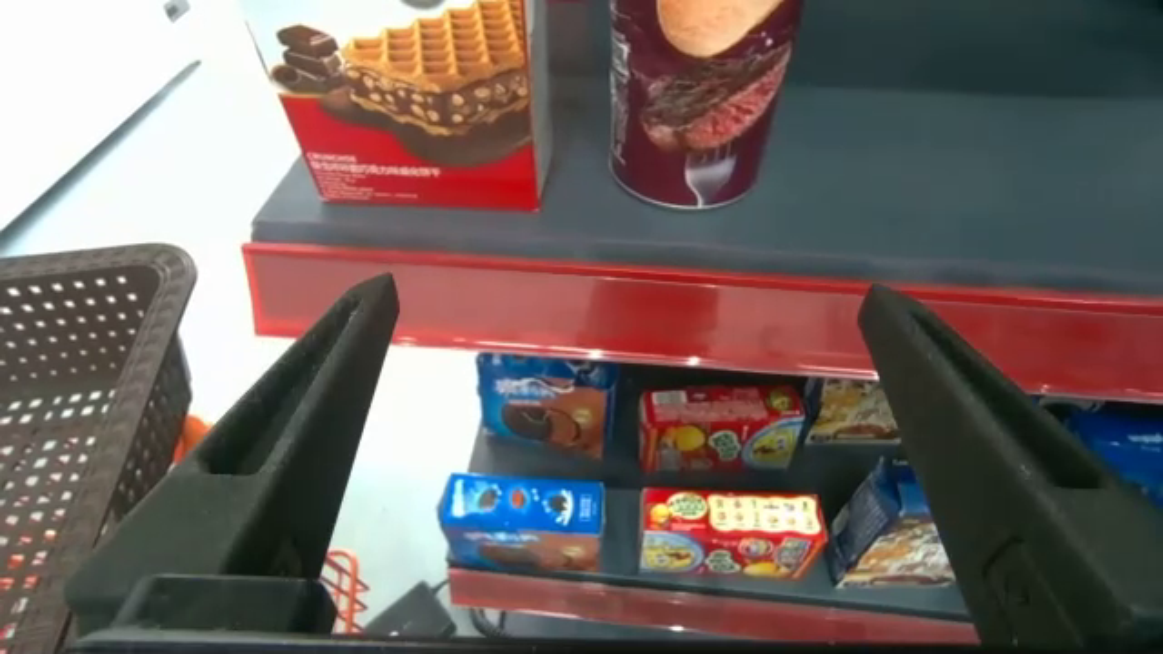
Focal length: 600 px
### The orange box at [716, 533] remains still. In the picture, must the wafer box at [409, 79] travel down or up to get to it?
down

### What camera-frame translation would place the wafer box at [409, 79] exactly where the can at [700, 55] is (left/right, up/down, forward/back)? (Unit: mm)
right 99 mm / up 3 mm / back 10 mm

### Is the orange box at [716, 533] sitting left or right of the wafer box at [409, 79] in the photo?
right

